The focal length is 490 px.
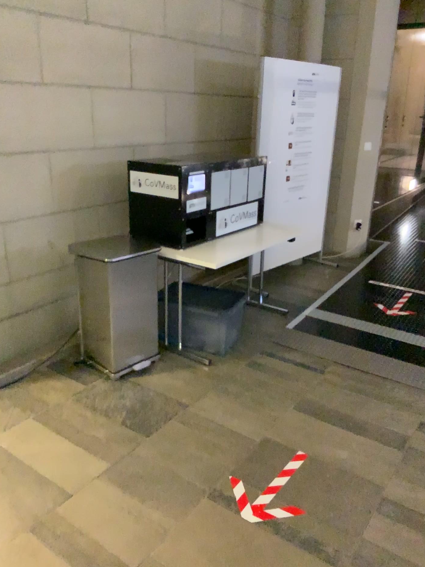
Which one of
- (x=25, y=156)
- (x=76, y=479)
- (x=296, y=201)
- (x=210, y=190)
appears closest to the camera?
(x=76, y=479)

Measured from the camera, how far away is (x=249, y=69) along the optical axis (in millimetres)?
4685

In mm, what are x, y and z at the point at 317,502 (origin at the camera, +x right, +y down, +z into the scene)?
(437, 913, 2043)

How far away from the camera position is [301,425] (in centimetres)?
254

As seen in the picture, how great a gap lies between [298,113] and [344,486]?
3234 mm

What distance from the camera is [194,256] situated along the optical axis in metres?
2.93

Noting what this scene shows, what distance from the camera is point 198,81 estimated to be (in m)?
4.16

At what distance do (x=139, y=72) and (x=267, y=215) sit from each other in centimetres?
173

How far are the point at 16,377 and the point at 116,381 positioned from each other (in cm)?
60

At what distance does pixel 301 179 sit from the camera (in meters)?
4.53

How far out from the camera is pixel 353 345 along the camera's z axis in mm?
3410

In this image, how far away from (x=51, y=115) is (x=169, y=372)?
69.4 inches

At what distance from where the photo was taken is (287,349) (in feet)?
11.0

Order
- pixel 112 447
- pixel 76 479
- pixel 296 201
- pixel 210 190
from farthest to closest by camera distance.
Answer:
pixel 296 201 → pixel 210 190 → pixel 112 447 → pixel 76 479

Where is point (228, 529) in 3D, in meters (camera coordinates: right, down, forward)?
(0.06, 0.95, 1.90)

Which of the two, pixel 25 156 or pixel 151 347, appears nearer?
pixel 25 156

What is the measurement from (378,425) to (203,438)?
3.02 ft

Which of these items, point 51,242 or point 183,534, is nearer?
point 183,534

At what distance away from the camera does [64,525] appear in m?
1.90

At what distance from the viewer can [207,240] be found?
10.6ft

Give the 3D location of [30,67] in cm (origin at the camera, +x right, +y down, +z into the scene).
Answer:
(-106, -126, 283)

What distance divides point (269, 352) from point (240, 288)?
85 cm

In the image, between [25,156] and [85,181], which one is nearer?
[25,156]
